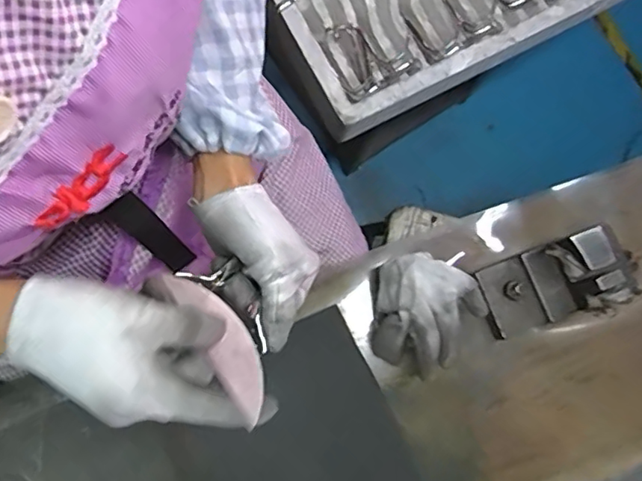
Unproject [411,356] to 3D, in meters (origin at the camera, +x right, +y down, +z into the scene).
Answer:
(0.078, 0.101, 0.496)

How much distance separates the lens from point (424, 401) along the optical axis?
0.49 m

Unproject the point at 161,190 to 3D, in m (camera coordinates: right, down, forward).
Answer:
(-0.123, -0.039, 0.430)

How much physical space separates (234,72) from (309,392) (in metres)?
0.27

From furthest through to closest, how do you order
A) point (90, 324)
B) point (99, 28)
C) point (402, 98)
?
point (402, 98), point (90, 324), point (99, 28)

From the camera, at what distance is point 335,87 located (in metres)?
0.78

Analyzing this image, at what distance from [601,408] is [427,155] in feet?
3.09

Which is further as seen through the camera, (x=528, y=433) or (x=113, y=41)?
(x=528, y=433)

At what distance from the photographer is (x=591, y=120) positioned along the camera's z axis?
1.36 m

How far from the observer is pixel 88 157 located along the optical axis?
10.40 inches

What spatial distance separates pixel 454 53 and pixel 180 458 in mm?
638

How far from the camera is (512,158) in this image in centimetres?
136.7

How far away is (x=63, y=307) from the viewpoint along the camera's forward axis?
27.2cm

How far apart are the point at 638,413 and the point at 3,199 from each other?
538 mm

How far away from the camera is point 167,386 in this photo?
0.930 feet

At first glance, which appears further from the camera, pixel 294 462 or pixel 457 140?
pixel 457 140

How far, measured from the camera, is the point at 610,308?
17.80 inches

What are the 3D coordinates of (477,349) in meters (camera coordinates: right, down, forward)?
(0.137, 0.096, 0.507)

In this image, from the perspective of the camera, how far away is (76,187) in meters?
0.27

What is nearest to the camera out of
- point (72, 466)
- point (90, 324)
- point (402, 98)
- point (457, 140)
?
point (90, 324)

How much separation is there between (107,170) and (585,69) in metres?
1.41

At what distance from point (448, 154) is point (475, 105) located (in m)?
0.15
